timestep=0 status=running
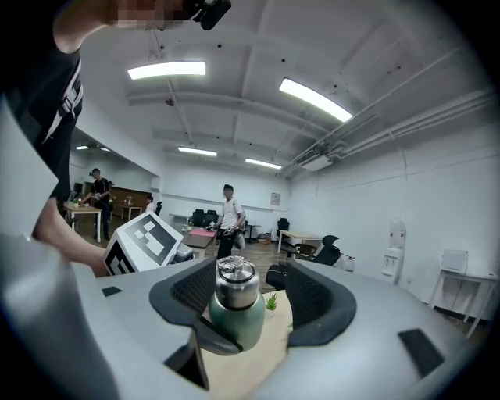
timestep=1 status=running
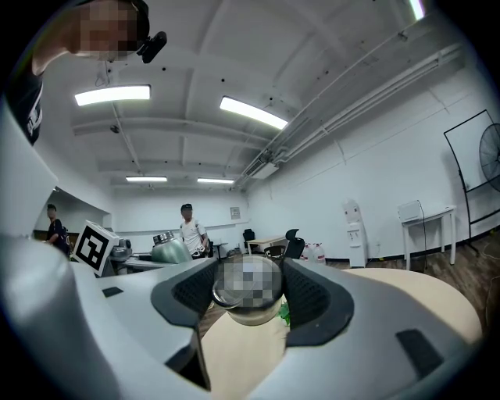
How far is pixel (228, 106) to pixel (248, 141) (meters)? About 1.61 m
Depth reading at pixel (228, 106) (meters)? About 1.38 m
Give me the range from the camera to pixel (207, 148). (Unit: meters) About 3.01 m
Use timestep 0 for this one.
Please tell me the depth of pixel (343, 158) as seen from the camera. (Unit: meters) About 2.58 m
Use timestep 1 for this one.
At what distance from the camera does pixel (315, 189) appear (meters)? About 2.64 m
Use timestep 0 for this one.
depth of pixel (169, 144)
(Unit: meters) About 3.63 m
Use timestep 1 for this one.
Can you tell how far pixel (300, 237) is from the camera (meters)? About 3.04 m
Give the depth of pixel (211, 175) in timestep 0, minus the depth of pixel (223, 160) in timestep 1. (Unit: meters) 0.88 m
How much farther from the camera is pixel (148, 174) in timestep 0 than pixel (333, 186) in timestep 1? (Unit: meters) 1.51 m
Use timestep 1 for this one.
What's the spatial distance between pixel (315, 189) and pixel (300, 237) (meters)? About 1.35 m
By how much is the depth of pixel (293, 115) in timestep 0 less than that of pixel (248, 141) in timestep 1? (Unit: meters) 0.80 m
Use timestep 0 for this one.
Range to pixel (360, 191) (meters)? About 2.07 m
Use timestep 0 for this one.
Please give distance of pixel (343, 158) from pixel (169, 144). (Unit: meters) About 5.68 m
